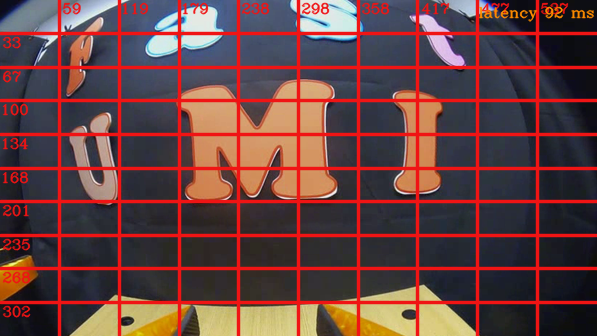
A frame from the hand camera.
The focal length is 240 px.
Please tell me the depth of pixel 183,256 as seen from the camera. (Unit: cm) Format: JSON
{"value_cm": 52.0}

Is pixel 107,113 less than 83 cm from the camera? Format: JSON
{"value": true}

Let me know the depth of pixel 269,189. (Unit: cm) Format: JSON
{"value_cm": 51.5}

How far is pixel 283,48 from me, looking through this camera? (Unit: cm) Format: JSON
{"value_cm": 49.0}

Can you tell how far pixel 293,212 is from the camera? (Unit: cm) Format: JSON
{"value_cm": 52.6}

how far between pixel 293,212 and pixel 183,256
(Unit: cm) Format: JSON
{"value_cm": 32.7}

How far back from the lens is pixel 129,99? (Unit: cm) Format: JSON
{"value_cm": 46.8}

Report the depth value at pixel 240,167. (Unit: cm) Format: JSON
{"value_cm": 50.2}

